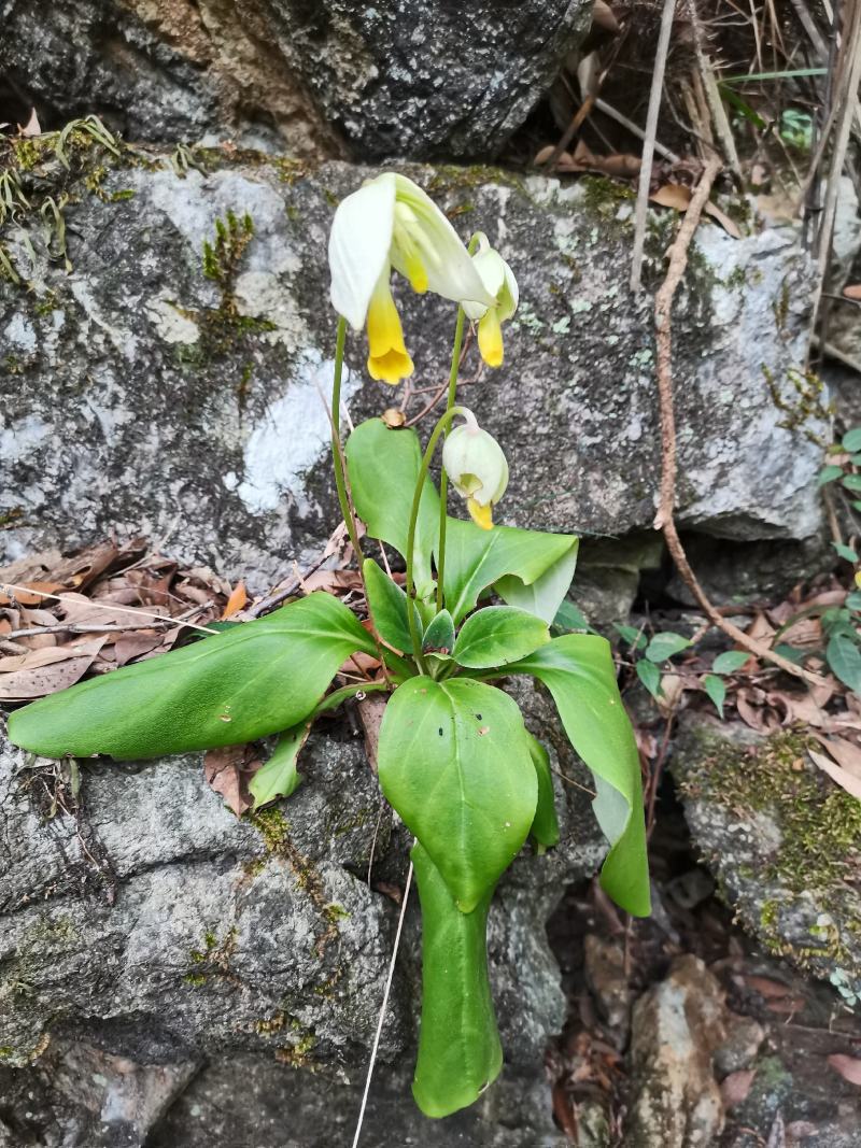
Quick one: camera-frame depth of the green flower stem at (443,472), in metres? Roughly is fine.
0.29 metres
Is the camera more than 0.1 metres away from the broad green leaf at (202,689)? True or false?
true
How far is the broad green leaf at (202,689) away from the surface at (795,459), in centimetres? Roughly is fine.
32 centimetres
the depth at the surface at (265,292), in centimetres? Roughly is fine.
40 centimetres
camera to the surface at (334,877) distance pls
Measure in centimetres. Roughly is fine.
33 centimetres
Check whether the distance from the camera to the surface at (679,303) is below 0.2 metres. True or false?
false
